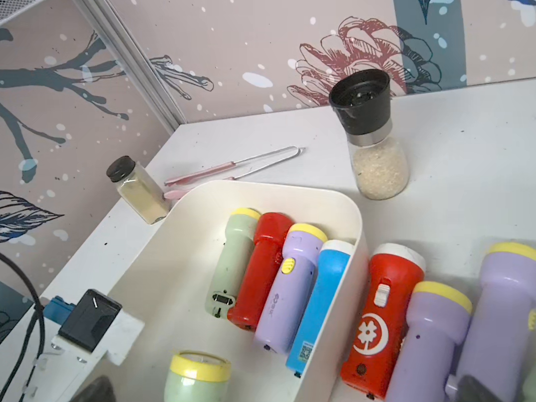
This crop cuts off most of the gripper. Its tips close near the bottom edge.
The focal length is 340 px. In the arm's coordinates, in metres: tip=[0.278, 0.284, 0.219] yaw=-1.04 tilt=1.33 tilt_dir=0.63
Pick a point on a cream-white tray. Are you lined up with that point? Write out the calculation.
Cream-white tray: pixel (171, 237)
Where the gripper would land if lowered straight down: below the image
Offset right in the image ≈ -0.213 m
Offset up in the image ≈ 0.250 m
Image right, in the arm's axes = (cos(yaw), sin(yaw)) = (cos(-1.04), sin(-1.04)) = (0.506, -0.862)
Image up, in the arm's axes = (-sin(yaw), cos(yaw)) = (0.862, 0.506)
Move = offset right × image right + offset up × image up = -0.213 × (0.506, -0.862) + 0.250 × (0.862, 0.506) = (0.108, 0.310) m
Goal = tip + move = (0.278, 0.284) + (0.108, 0.310) = (0.386, 0.594) m
Length of the move = √(0.108² + 0.310²) = 0.328 m
Lined up (within 0.02 m)? 0.328 ≥ 0.02, so no
